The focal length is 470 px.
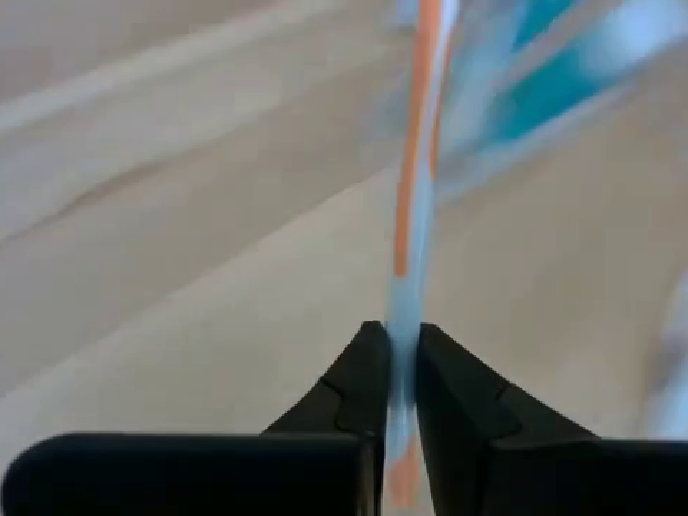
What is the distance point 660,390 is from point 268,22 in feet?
0.985

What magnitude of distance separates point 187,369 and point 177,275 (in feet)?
0.124

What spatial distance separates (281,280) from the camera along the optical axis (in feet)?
0.671

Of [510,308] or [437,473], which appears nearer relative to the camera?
[437,473]

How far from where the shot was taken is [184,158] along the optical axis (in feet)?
0.648

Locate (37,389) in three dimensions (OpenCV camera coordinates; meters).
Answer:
(-0.111, 0.048, 0.169)

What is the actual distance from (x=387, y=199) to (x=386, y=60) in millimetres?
74

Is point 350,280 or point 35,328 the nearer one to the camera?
point 35,328

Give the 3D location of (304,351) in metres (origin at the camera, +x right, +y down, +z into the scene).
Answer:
(-0.017, 0.041, 0.204)

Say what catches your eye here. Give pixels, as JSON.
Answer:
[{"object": "orange-and-clear toothbrush", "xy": [414, 171]}]

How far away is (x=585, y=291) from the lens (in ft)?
0.861

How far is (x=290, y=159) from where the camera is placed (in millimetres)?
213

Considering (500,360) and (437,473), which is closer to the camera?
(437,473)

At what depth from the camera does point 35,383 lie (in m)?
0.169

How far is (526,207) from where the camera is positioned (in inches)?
10.09

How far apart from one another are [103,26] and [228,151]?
71 millimetres

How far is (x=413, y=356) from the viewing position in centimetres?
9.1

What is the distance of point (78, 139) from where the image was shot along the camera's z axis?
0.185 meters
